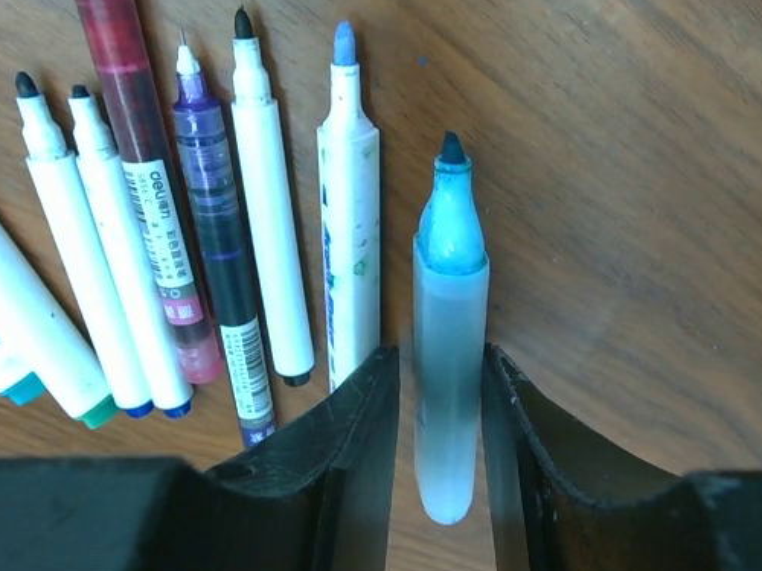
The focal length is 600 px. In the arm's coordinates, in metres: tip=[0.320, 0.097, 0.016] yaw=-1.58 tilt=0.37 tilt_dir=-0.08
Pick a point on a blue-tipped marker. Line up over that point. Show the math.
Blue-tipped marker: at (448, 291)
Going straight down, the gripper lands at: (437, 356)
Offset right in the picture ≈ 0.002 m
Offset up in the picture ≈ 0.026 m
Picture right, in the arm's axes = (cos(yaw), sin(yaw)) = (cos(-1.58), sin(-1.58)) = (-0.009, -1.000)
Picture up, in the arm's axes = (-sin(yaw), cos(yaw)) = (1.000, -0.009)
Move = offset right × picture right + offset up × picture up = 0.002 × (-0.009, -1.000) + 0.026 × (1.000, -0.009) = (0.026, -0.002) m
Goal = tip + move = (0.320, 0.097) + (0.026, -0.002) = (0.346, 0.095) m
Distance to move = √(0.026² + (-0.002)²) = 0.026 m
Lined up already (within 0.02 m)? 0.026 ≥ 0.02, so no
